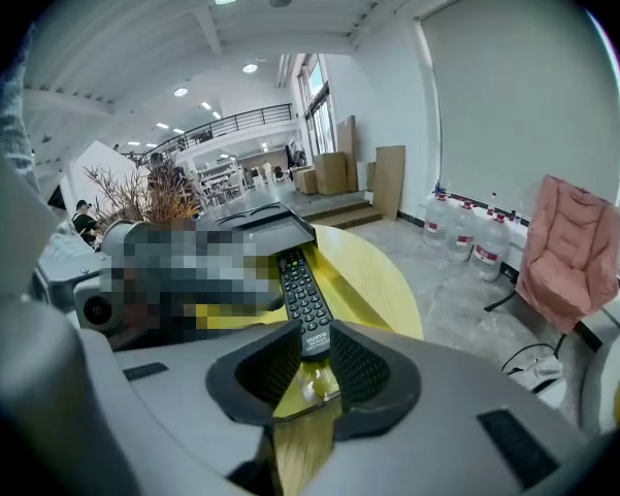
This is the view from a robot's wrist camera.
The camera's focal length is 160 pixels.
The camera's distance to pixel <332, 166> comes out to 8 feet.
The camera's distance to pixel <390, 177> comes out to 6 feet.
The camera's distance to pixel <184, 158> comes out to 17 feet.
